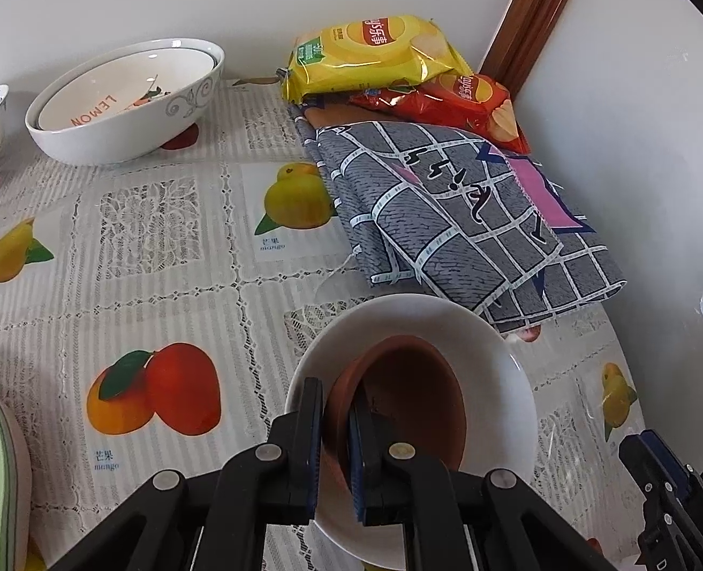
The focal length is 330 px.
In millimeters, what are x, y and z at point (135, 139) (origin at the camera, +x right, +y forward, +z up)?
(-159, 191, 113)

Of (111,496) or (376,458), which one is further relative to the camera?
(111,496)

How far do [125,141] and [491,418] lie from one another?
0.983ft

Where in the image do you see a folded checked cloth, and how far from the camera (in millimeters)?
(471, 222), 234 millimeters

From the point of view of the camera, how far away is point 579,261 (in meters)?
0.253

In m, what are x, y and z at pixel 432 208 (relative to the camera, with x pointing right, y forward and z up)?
(0.048, 0.186, 0.045)

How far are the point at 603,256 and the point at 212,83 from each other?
381 mm

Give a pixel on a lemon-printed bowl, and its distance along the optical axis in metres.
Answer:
[123, 93], 0.250 metres

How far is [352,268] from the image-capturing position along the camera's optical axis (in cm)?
22.2

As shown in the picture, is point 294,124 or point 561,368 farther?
point 294,124

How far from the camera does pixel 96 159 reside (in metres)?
0.187

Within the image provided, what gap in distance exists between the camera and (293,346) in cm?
18.5

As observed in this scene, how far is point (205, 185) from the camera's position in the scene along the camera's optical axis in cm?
22.5

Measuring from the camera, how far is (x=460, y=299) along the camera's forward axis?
0.535 ft

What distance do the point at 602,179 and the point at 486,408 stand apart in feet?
1.366

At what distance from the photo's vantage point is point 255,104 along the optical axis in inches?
11.99

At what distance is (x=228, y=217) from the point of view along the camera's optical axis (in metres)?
0.219

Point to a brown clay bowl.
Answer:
[407, 404]

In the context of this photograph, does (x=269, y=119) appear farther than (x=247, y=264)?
Yes

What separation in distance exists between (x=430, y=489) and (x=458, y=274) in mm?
123

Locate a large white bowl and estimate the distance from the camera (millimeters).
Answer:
(85,142), 163 millimeters
